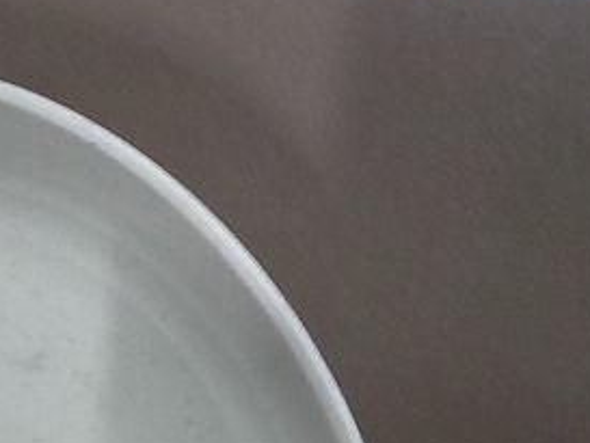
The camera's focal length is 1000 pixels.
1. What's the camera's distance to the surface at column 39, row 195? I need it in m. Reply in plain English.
It's 0.191 metres away.
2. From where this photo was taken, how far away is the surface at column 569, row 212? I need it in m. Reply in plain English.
It's about 0.184 metres away.
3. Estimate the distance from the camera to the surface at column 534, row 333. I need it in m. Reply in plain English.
Maybe 0.185 metres.
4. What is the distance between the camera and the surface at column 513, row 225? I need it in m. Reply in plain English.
The surface at column 513, row 225 sits about 0.186 metres away.
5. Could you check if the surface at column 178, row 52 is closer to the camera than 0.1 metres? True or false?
False.
